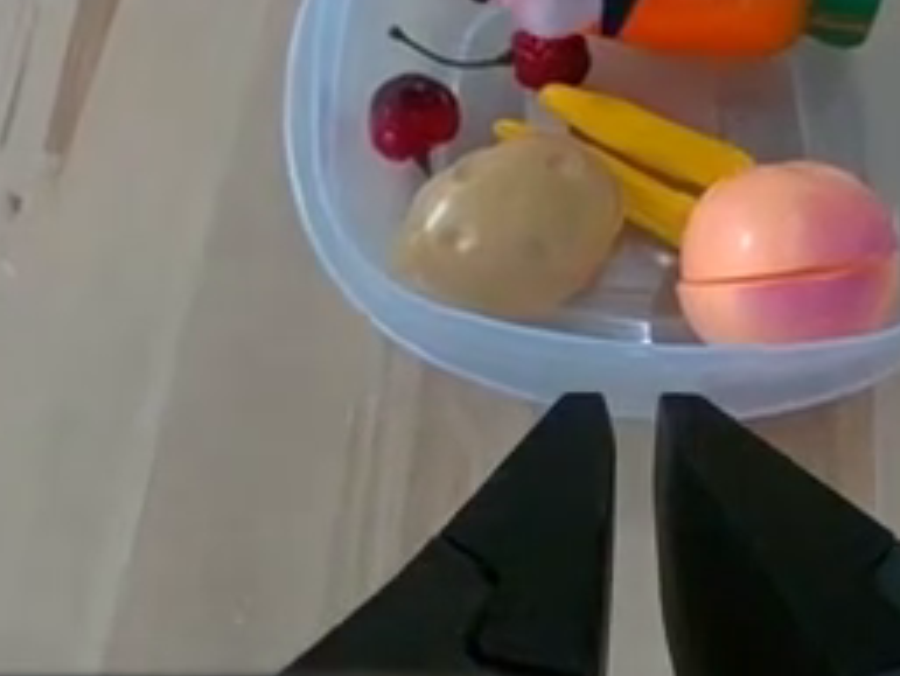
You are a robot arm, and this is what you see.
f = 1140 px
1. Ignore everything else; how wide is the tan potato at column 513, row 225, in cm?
~4.6 centimetres
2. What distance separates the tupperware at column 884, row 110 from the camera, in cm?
~33.9 centimetres
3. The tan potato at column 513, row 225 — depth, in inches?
~10.7 inches
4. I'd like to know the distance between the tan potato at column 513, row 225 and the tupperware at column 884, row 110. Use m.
~0.133 metres
